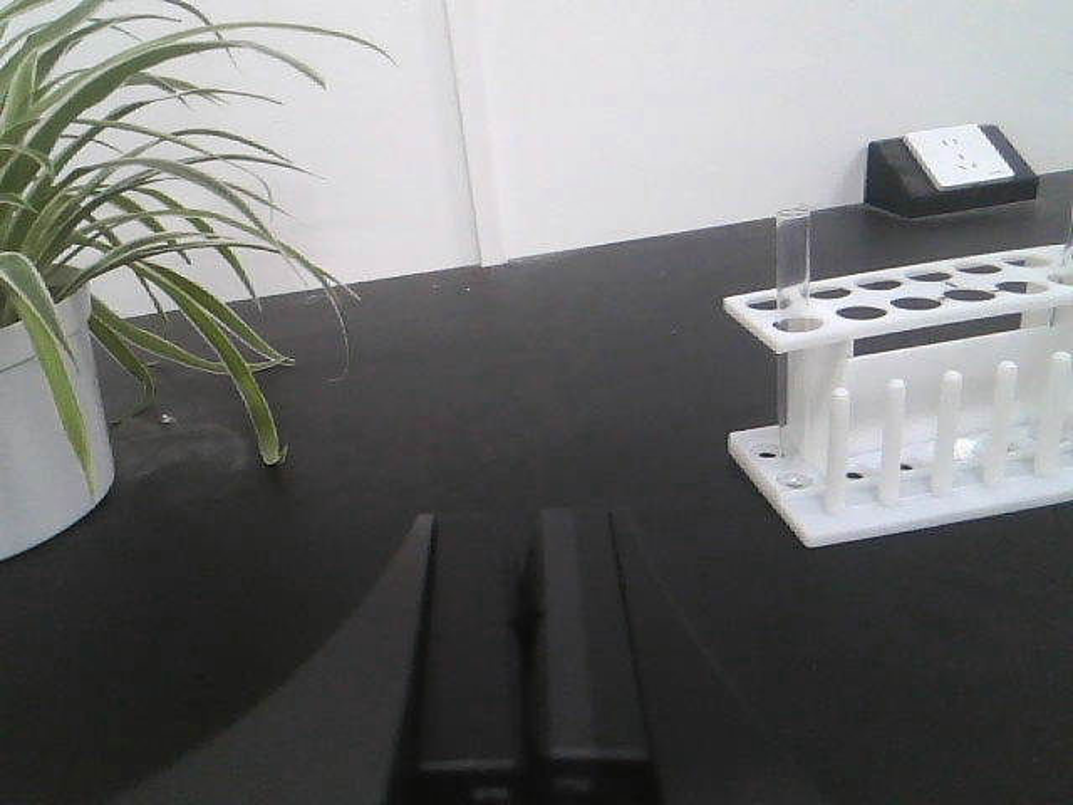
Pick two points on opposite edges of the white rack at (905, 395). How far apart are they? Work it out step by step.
True span ~ 14.0 cm
Edges: (885, 271), (926, 526)
Apparent span = sqrt((926 - 885)**2 + (526 - 271)**2) = 258 px
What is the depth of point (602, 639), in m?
0.085
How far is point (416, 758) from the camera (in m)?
0.073
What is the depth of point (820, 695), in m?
0.312
